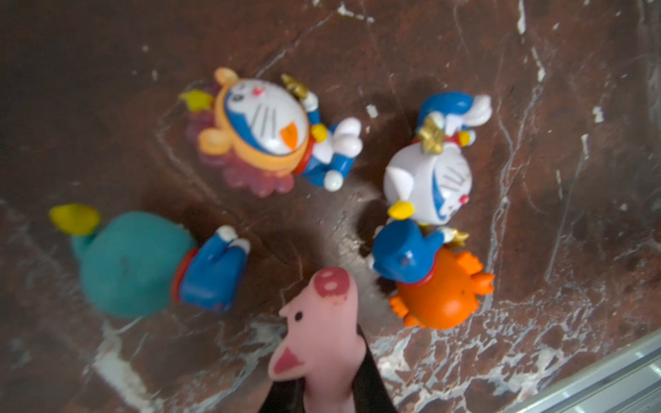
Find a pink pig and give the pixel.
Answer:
(319, 322)

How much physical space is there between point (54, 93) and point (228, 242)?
0.069 meters

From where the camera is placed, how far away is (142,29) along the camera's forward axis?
2.89 inches

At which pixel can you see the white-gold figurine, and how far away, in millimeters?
(429, 179), 73 millimeters

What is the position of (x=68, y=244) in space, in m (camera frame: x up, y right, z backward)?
(-0.013, -0.091, -0.080)

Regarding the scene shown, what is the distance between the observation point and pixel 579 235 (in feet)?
0.415

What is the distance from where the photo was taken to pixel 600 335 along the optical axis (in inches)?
5.74

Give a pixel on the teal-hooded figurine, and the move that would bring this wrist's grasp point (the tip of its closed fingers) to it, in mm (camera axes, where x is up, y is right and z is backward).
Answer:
(131, 264), offset (36, -53, 31)

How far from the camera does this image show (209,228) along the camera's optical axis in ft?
0.290

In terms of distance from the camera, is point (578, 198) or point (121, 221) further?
point (578, 198)

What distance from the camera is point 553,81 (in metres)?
0.106

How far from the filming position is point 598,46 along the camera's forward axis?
10.7 centimetres

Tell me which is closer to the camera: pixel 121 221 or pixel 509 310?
pixel 121 221

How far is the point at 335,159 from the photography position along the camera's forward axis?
0.243ft

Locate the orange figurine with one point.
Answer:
(439, 289)

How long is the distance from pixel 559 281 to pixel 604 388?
0.315 ft

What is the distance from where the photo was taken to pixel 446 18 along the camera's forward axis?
3.59 inches

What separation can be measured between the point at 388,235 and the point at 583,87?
118mm

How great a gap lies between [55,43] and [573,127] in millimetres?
207

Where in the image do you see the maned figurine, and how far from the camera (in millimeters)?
(264,124), 59 millimeters

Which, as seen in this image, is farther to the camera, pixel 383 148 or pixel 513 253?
pixel 513 253

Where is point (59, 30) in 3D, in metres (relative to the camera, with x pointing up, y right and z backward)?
(0.049, -0.081, -0.070)
